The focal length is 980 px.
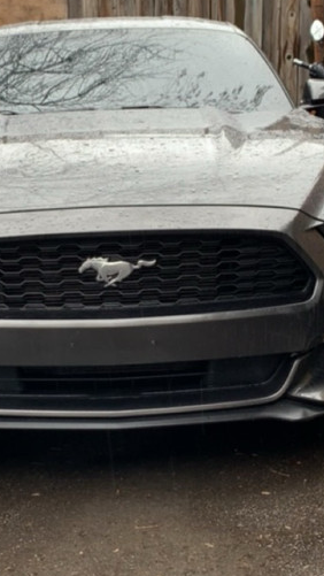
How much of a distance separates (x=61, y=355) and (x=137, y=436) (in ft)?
2.28

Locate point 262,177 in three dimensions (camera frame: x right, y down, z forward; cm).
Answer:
(30, -33, 302)

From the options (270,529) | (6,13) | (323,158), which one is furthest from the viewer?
(6,13)

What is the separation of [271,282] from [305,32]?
6.32 metres

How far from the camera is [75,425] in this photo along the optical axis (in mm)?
2809

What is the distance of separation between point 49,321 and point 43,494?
54 cm

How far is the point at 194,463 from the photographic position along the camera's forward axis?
311 centimetres

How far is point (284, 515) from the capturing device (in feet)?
9.12

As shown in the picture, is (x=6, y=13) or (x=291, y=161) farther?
(x=6, y=13)

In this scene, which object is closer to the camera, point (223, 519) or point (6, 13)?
point (223, 519)

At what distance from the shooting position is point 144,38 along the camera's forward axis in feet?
14.7

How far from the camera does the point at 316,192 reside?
298cm

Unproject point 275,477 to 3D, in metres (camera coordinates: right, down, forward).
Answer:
(0.35, 0.58, 3.02)

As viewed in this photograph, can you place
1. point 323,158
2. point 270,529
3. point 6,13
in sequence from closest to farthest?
point 270,529, point 323,158, point 6,13

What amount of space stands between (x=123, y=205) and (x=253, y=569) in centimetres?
107

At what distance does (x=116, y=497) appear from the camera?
2.89 meters

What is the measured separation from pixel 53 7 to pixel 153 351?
642 centimetres

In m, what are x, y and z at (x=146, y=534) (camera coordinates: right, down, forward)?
(-0.04, 0.67, 2.67)

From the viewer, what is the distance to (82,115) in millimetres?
3841

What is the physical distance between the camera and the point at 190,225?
2786 mm

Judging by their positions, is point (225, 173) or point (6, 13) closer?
point (225, 173)

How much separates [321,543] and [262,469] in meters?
0.47

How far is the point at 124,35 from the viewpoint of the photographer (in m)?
4.52
